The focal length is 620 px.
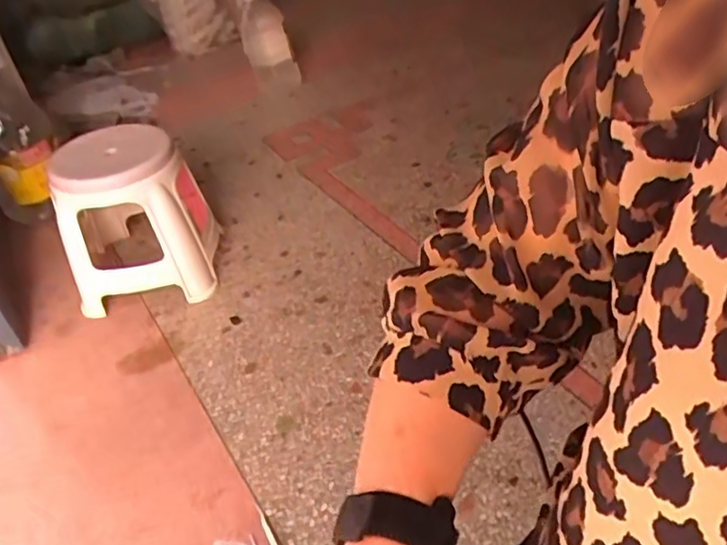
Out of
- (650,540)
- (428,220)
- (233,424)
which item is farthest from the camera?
(428,220)

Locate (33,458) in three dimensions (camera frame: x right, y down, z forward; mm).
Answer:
(-589, 332, 1135)

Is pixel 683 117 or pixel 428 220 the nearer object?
pixel 683 117

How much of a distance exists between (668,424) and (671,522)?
32 millimetres

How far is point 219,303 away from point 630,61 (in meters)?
1.270

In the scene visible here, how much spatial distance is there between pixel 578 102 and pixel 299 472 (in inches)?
35.27

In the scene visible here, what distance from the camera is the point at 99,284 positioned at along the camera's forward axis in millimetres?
1392

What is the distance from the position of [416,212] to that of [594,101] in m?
1.351

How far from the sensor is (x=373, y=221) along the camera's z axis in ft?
5.343

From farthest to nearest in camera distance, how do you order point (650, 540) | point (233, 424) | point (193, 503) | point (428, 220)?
point (428, 220) > point (233, 424) > point (193, 503) > point (650, 540)

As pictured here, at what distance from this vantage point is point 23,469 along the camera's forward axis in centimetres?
111.9

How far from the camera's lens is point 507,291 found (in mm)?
312

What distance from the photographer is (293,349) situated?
1278mm

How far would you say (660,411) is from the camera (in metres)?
0.200

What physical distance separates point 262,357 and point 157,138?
574mm

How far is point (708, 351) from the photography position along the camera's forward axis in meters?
0.189

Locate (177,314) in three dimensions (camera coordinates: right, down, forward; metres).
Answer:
(-0.419, 0.095, 1.420)

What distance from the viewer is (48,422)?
3.956 feet

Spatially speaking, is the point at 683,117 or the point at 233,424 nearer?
the point at 683,117

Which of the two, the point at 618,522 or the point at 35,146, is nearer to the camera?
the point at 618,522

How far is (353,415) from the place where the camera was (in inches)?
43.33

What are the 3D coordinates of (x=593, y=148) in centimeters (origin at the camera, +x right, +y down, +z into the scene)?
(9.3, -5.0, 24.9)

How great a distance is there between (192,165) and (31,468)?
126.5cm
